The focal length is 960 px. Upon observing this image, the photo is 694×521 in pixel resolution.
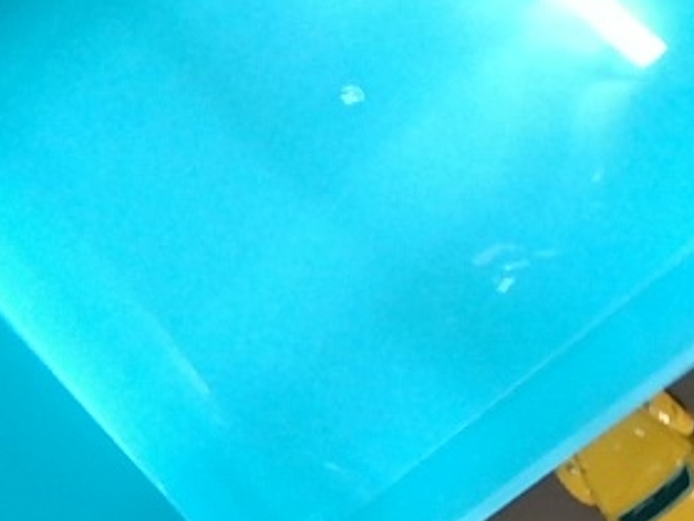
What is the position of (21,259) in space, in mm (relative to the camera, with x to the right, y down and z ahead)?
(-115, 1, 375)

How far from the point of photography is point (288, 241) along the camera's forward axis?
34.6 cm

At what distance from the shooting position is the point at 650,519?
290mm

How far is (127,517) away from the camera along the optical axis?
349mm

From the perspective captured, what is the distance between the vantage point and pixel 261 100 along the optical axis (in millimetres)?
343

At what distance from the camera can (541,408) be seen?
0.913ft

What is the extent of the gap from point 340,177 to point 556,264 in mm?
79

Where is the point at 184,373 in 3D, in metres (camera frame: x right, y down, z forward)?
(-0.058, 0.042, 0.363)

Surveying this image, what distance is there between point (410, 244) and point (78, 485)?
0.142 meters

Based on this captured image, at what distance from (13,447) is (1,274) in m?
0.072

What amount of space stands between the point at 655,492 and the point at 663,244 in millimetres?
82

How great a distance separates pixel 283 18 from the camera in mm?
337

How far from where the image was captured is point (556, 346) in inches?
12.74

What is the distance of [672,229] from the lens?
0.308 metres

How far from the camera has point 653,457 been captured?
0.295 m

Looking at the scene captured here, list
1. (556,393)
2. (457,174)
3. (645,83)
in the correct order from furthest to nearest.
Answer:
(457,174) > (645,83) > (556,393)

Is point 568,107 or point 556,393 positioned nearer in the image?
point 556,393

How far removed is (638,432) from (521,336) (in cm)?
5.3

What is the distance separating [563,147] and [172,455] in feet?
0.598

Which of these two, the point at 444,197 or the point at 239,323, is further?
the point at 239,323

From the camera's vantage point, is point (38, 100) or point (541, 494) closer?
point (541, 494)

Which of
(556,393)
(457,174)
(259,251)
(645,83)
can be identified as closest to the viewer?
(556,393)

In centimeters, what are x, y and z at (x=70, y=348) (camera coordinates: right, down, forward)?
(-10.0, 3.4, 37.4)
